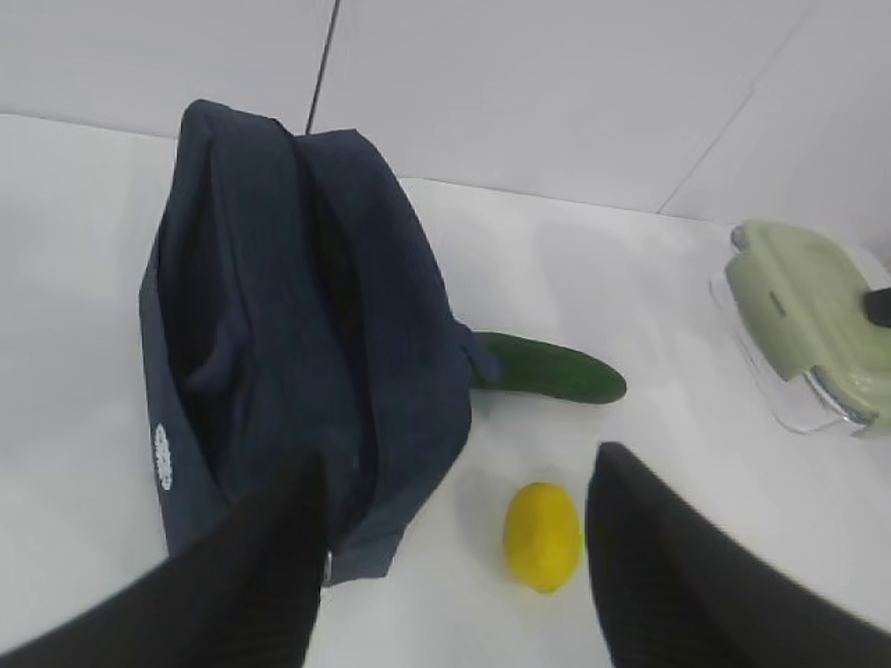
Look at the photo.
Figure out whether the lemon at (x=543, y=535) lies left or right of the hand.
right
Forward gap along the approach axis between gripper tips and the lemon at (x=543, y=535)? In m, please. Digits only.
0.247
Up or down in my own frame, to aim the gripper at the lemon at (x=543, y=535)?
down
